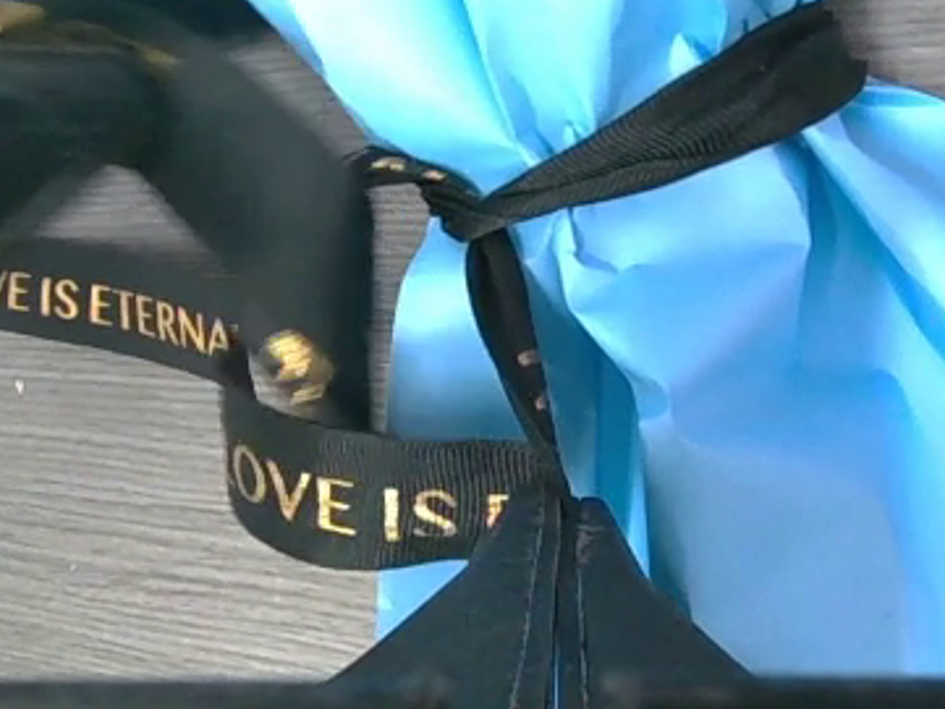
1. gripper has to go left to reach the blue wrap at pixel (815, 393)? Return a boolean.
False
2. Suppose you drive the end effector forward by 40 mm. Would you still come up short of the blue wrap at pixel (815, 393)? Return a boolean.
False
